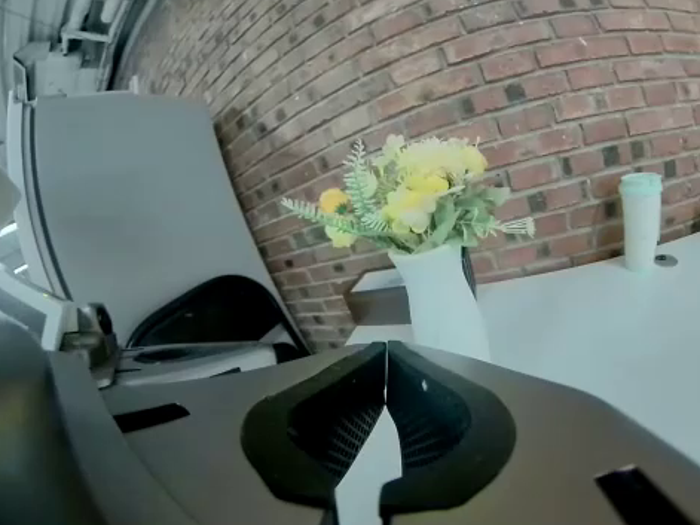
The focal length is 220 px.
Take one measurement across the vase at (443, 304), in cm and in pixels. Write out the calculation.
Real size ≈ 7.3 cm
Opposite edges: (411, 314), (475, 296)
Apparent size = √((475 − 411)² + (314 − 296)²) = 66 px
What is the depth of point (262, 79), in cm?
52.0
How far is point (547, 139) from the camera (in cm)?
37.8
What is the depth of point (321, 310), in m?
0.733
